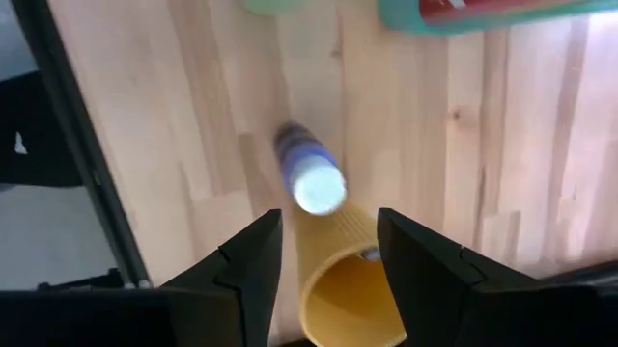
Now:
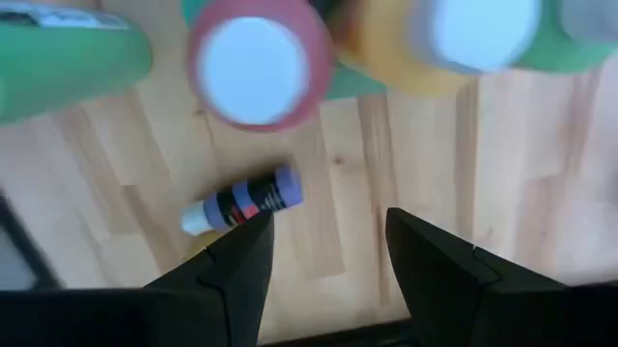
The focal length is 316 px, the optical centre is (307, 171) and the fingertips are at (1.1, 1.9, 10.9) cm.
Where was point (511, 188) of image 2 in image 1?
[599, 148]
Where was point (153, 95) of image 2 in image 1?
[292, 28]
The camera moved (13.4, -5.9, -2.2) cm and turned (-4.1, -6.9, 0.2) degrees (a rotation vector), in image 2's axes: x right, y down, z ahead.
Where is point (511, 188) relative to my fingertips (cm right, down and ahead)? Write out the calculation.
Match in image 1: (599, 148)
Lens distortion: small
Without the rotation = (599, 148) rotated by (4.1, 6.9, -0.2) degrees = (682, 119)
Disparity in x = 682 - 511 = 171 px
Pixels from centre = 682 - 307 = 375 px
Depth = (focal length * move right - pixels from centre * move ahead) / disparity = (316 * 13.4 - 375 * (-2.2)) / 171 = (4234.4 - (-825)) / 171 = 5059.4 / 171 = 29.6 cm
Right of the camera: about 19.4 cm
Down from the camera: about 1.7 cm
From the fingertips = (right, down, depth) - fingertips = (19.4, 1.7, 29.6) - (1.1, 1.9, 10.9) = (18.3, -0.2, 18.7) cm
Between the fingers? no
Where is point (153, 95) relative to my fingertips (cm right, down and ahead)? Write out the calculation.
Match in image 1: (292, 28)
Lens distortion: small
Without the rotation = (292, 28) rotated by (4.1, 6.9, -0.2) degrees = (330, 0)
Disparity in x = 330 - 153 = 177 px
Pixels from centre = 330 - 307 = 23 px
Depth = (focal length * move right - pixels from centre * move ahead) / disparity = (316 * 13.4 - 23 * (-2.2)) / 177 = (4234.4 - (-50.6)) / 177 = 4285 / 177 = 24.2 cm
Right of the camera: about -12.0 cm
Down from the camera: about -5.8 cm
From the fingertips = (right, down, depth) - fingertips = (-12.0, -5.8, 24.2) - (1.1, 1.9, 10.9) = (-13.1, -7.7, 13.3) cm
Between the fingers? no
